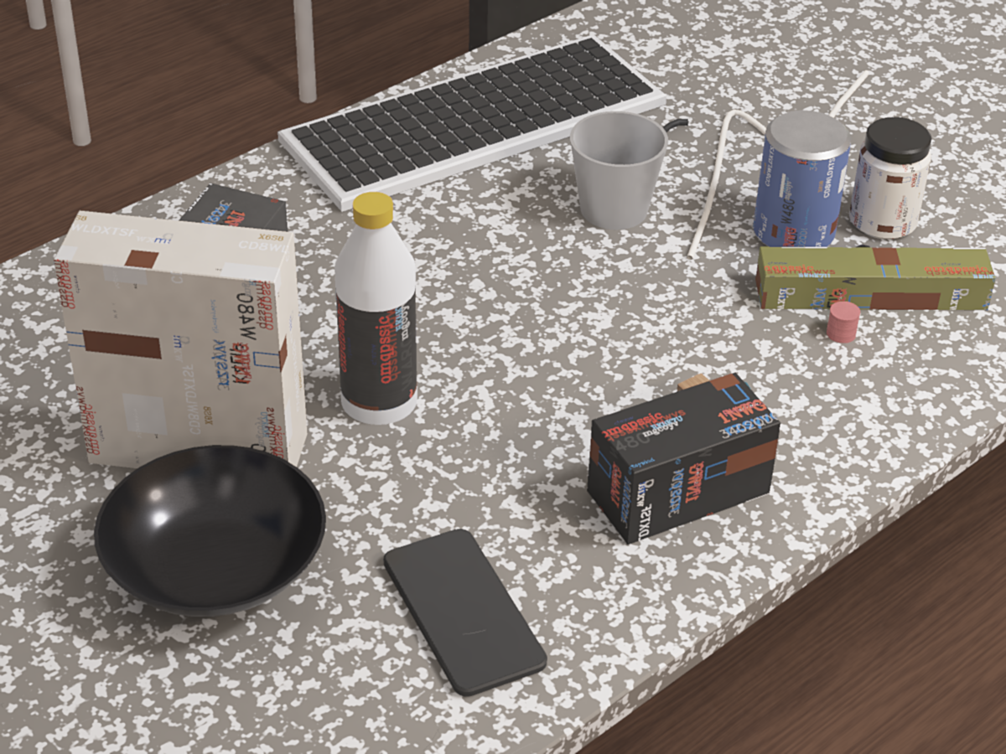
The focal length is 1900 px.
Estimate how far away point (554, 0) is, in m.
2.824
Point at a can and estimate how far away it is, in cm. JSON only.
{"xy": [801, 180], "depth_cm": 163.3}
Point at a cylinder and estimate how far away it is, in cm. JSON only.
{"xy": [842, 322], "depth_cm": 158.6}
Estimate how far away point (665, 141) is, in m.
1.683
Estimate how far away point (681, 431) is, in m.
1.403
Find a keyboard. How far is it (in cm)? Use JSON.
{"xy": [466, 121], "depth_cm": 181.1}
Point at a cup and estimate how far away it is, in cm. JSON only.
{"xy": [614, 184], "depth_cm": 166.9}
